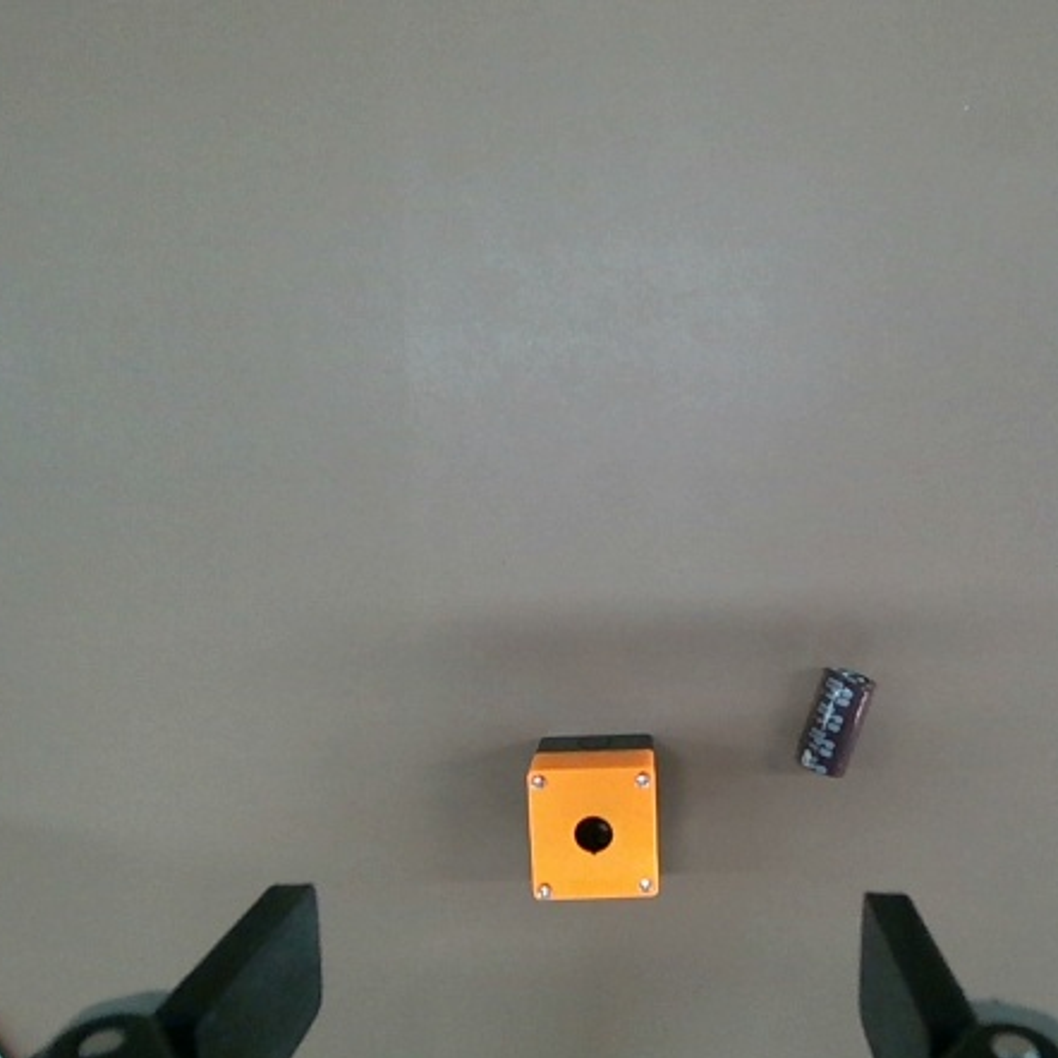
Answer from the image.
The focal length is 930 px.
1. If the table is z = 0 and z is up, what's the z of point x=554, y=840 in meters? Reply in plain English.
Relative to the table, the height of point x=554, y=840 is 0.059 metres.
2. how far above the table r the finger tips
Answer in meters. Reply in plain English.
To bring its tips level with the table, the hand must descend 0.402 metres.
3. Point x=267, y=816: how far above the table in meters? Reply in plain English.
Measured up from the table, point x=267, y=816 is at 0.000 metres.
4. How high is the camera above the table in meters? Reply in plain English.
The camera is 0.555 metres above the table.
